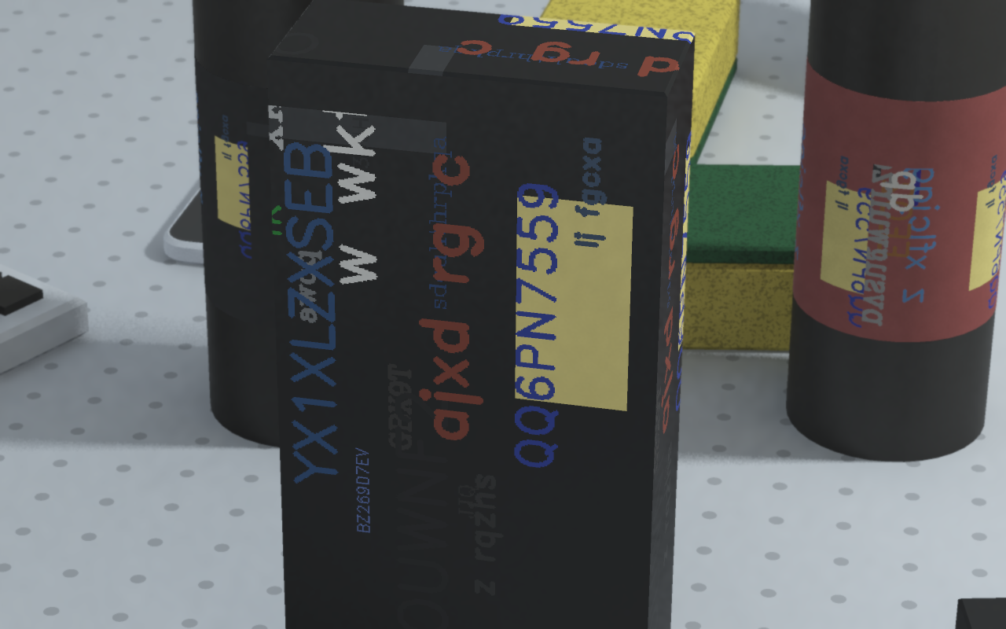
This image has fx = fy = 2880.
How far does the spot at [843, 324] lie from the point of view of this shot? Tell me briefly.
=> That's 83.2 centimeters.
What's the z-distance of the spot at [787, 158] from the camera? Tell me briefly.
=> Approximately 103.8 centimeters.
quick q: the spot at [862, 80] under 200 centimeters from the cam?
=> Yep.
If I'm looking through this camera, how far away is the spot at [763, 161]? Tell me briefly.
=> Around 103.5 centimeters.
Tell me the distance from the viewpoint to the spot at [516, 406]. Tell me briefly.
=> Somewhere near 66.6 centimeters.
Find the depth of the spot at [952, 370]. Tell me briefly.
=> About 83.7 centimeters.
